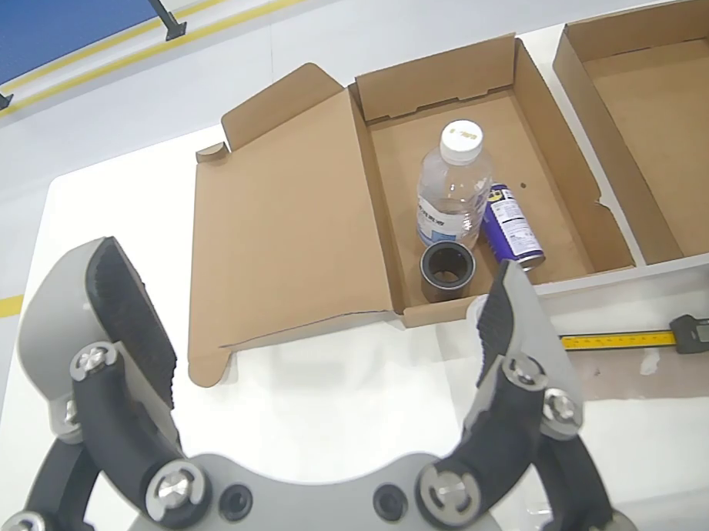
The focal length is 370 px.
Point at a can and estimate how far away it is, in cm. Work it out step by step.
Pixel: (506, 230)
Edge pixels: (486, 240), (526, 219)
Size in the image = √((526 − 486)² + (240 − 219)²) = 45 px
Real size ≈ 4.4 cm
Distance = focal length × real size ÷ size in the image = 370 × 4.4 ÷ 45 = 36.2 cm
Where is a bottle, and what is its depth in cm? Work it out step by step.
Pixel: (455, 179)
Edge pixels: (420, 176), (489, 191)
Size in the image = √((489 − 420)² + (191 − 176)²) = 71 px
Real size ≈ 5.7 cm
Distance = focal length × real size ÷ size in the image = 370 × 5.7 ÷ 71 = 29.7 cm
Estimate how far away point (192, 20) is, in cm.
232.0
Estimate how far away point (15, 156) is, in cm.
227.3
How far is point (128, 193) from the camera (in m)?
0.617
